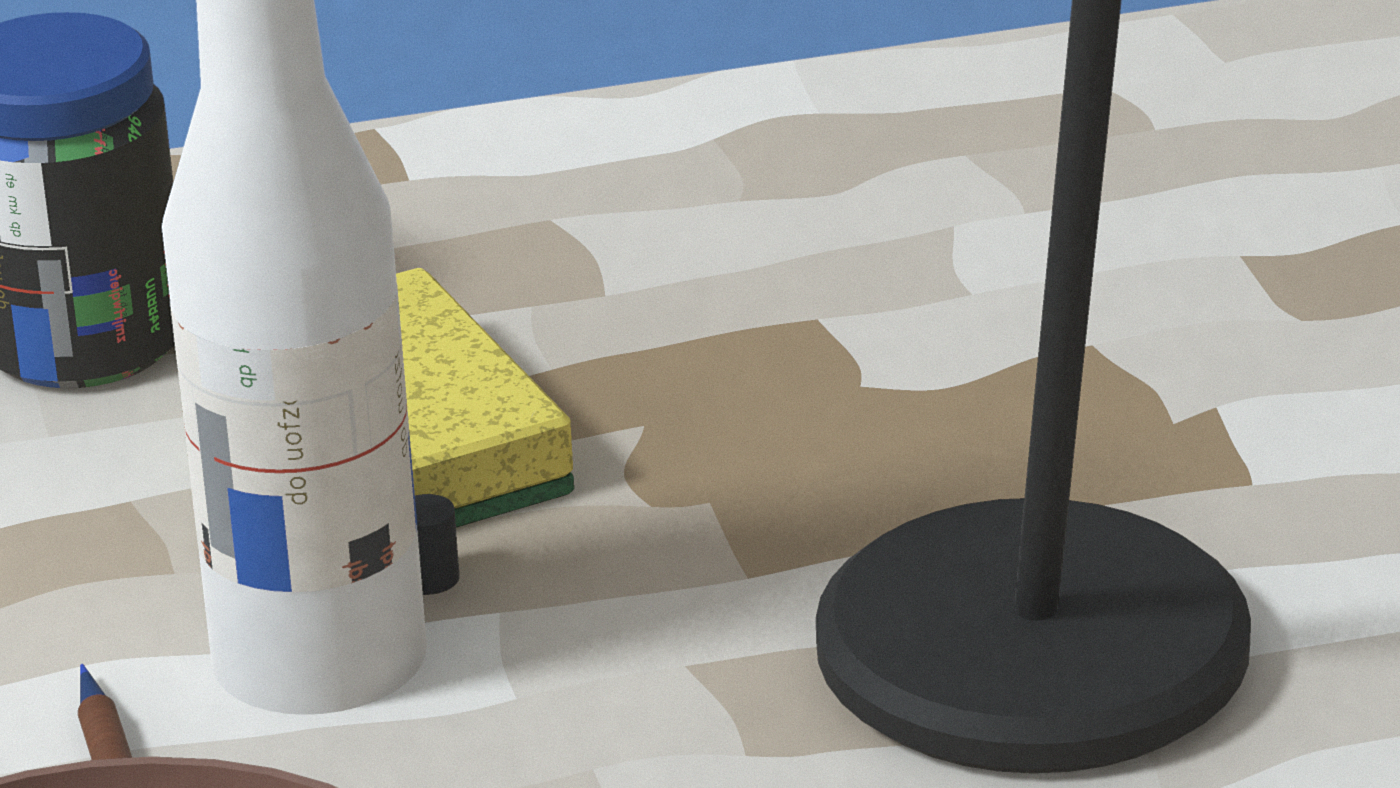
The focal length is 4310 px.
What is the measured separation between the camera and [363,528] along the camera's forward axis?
3.788 ft

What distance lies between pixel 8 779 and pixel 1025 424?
0.366m

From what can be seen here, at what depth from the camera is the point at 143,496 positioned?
1.279 m

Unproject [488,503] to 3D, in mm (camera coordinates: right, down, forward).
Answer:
(-62, 32, 1258)

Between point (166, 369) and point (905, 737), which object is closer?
point (905, 737)

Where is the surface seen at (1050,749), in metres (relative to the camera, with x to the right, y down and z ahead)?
(0.092, 0.093, 1.132)

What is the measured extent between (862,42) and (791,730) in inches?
75.09

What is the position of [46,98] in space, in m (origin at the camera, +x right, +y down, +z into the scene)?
(-0.194, -0.088, 1.283)

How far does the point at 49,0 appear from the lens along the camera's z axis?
3148 mm

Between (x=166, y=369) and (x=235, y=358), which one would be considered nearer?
(x=235, y=358)

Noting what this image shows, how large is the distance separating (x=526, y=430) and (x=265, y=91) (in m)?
0.189

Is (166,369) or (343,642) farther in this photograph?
(166,369)

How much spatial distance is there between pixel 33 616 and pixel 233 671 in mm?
77

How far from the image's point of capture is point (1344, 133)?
1.452m

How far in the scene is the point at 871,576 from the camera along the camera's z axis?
119.4cm

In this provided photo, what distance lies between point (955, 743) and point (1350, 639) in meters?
0.127

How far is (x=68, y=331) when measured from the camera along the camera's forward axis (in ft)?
4.326

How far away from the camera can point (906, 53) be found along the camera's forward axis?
151.7 cm

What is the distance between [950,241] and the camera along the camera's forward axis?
1397 millimetres

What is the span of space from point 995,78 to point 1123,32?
0.189ft

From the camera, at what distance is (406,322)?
131.0 cm
